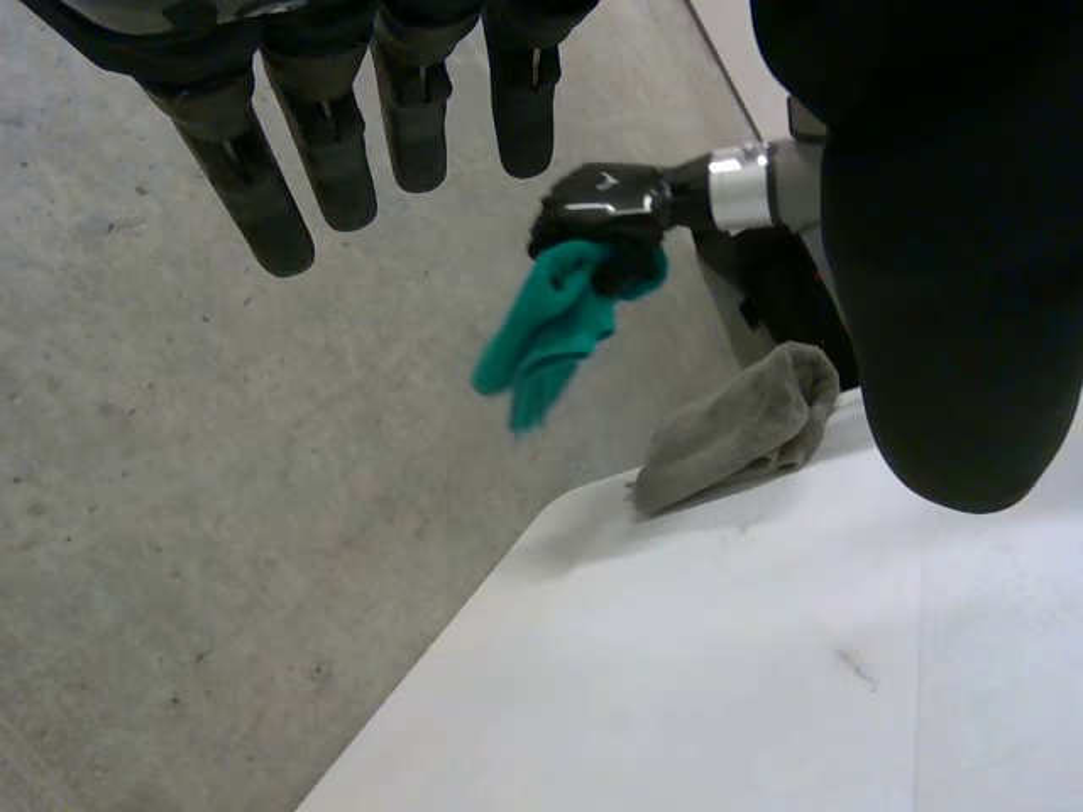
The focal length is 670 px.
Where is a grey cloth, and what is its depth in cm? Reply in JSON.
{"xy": [757, 427], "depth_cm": 62.2}
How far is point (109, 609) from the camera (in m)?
0.560
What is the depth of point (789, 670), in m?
0.410
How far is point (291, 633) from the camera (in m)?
0.665
